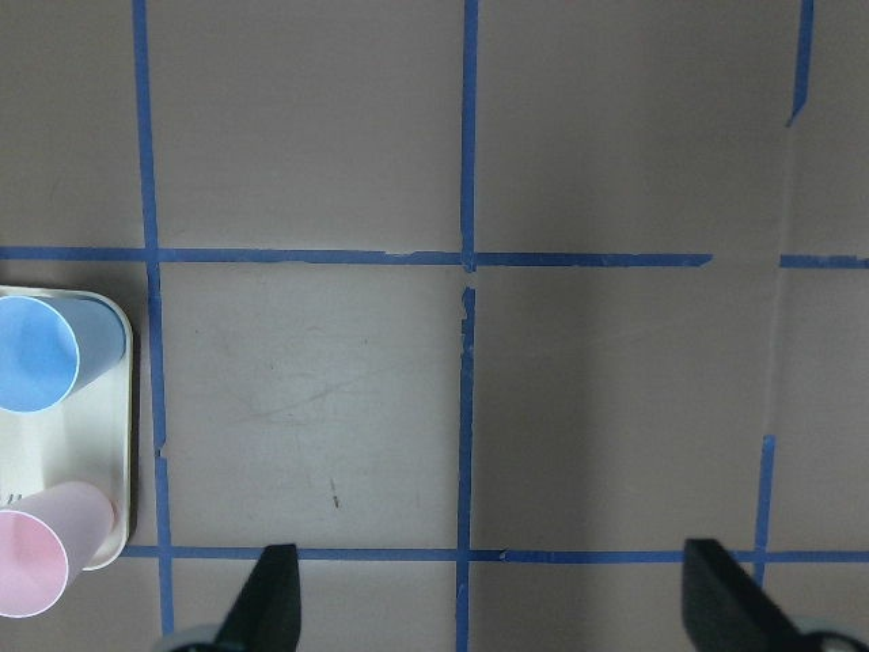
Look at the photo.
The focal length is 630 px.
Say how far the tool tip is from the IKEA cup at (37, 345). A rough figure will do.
41cm

